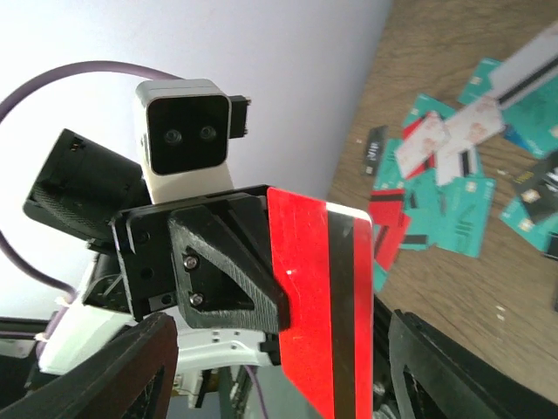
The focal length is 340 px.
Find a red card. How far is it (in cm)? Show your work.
Pixel: (386, 201)
Edges: (384, 224), (387, 189)
Size in pixels = √((387 - 384)² + (224 - 189)²) = 35 px
Real size ≈ 5.3 cm
Distance = focal length × real size / size in pixels = 340 × 5.3 / 35 = 51.5 cm
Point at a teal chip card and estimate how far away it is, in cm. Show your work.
Pixel: (469, 195)
Edges: (457, 251), (472, 178)
Size in pixels = √((472 - 457)² + (251 - 178)²) = 75 px
Real size ≈ 8.4 cm
Distance = focal length × real size / size in pixels = 340 × 8.4 / 75 = 38.1 cm
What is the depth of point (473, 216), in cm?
36.9
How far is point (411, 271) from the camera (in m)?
0.441
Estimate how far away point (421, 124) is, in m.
0.472
